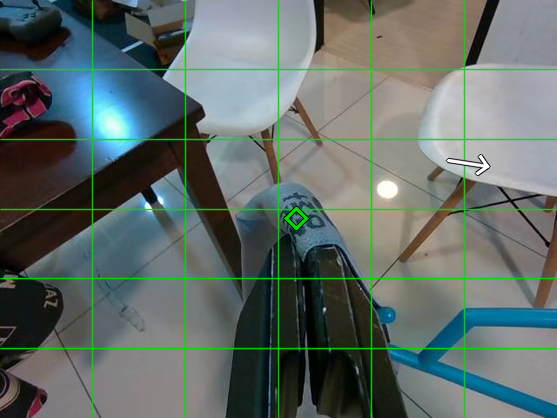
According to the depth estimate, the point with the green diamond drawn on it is 10 centimeters from the camera.
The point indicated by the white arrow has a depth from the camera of 71 centimeters.
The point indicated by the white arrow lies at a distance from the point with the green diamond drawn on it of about 74 centimeters.
